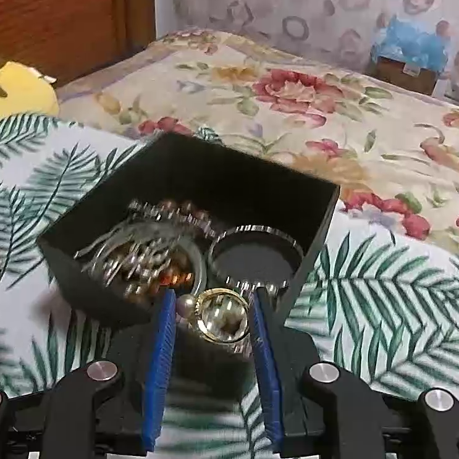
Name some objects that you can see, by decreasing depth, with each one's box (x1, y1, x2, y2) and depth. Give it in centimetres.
- blue plastic bag: [371, 17, 448, 74], 159.2 cm
- brown cardboard box: [368, 57, 439, 96], 152.5 cm
- silver bracelet: [128, 200, 221, 239], 26.6 cm
- black box: [38, 132, 339, 328], 25.8 cm
- silver bracelet: [207, 225, 304, 299], 24.6 cm

